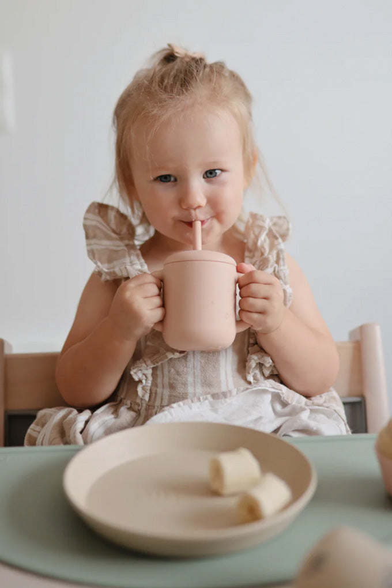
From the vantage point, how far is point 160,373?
0.96 metres

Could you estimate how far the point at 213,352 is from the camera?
3.15ft

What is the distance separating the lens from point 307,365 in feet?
3.06

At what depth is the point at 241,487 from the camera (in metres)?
0.47

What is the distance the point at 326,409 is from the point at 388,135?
132 centimetres

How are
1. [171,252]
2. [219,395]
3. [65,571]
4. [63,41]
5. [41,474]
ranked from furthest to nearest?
[63,41] → [171,252] → [219,395] → [41,474] → [65,571]

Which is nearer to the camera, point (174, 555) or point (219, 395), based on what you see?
point (174, 555)

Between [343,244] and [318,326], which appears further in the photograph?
[343,244]

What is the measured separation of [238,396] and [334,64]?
54.1 inches

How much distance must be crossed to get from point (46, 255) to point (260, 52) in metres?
0.94

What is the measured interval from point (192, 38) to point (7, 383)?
131 centimetres

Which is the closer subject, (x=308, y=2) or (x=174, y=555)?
(x=174, y=555)

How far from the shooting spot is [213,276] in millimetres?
666

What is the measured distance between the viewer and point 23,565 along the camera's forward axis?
403 mm

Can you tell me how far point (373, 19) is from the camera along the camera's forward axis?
73.5 inches

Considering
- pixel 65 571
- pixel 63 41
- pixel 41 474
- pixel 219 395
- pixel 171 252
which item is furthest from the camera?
pixel 63 41

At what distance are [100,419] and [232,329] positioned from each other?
0.99 ft

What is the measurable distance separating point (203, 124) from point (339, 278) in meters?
1.19

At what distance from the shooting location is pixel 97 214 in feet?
3.51

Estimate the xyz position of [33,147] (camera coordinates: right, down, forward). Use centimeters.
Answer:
(-52, -47, 188)

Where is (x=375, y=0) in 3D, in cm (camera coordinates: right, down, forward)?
(57, -92, 186)

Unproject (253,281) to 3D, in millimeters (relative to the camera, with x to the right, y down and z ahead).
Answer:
(78, -17, 799)

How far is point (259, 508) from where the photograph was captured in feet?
1.36
